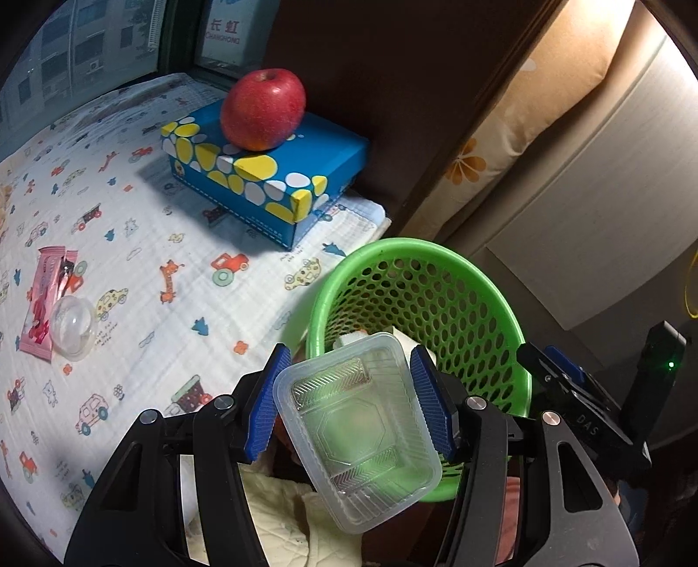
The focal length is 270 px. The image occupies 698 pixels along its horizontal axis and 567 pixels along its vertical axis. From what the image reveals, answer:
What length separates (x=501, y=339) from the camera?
30.3 cm

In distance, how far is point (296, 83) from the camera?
0.204 m

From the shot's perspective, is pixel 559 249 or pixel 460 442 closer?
pixel 460 442

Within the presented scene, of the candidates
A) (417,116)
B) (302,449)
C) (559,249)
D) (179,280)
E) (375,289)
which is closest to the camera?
(302,449)

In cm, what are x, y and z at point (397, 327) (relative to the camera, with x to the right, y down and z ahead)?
(7.4, 7.3, 42.2)

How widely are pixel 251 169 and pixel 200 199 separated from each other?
0.120 metres

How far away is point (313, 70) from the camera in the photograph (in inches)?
10.63

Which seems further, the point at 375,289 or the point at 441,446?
the point at 375,289

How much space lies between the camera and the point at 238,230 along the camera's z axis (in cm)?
28.6

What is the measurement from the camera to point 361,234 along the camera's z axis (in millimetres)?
328

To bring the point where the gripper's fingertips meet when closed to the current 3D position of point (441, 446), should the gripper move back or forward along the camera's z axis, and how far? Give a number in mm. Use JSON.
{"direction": "back", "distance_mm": 64}

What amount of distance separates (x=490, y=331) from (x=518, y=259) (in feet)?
1.082

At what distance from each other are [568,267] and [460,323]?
1.232 feet

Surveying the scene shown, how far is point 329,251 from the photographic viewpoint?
305mm

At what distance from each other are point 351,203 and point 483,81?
0.235 meters

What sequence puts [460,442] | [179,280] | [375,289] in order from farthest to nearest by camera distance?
[375,289] > [179,280] > [460,442]

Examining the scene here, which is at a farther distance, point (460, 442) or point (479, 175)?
point (479, 175)

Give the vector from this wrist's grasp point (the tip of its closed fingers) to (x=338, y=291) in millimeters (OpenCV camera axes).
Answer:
(-11, -26, 105)

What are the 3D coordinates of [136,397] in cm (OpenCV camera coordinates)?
(-19.1, 10.2, 16.6)

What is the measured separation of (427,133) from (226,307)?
11.50 inches

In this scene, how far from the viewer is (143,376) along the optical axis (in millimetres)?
178

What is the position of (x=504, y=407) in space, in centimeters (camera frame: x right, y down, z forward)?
(18.3, 15.0, 25.8)

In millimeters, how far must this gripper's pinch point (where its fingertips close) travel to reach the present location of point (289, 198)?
151

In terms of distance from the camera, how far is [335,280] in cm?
23.1

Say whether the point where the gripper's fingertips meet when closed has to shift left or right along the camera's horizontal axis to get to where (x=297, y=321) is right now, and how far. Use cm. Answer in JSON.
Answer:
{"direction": "left", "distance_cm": 5.1}

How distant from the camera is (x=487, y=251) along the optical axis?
1.911 ft

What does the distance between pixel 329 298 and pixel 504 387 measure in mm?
245
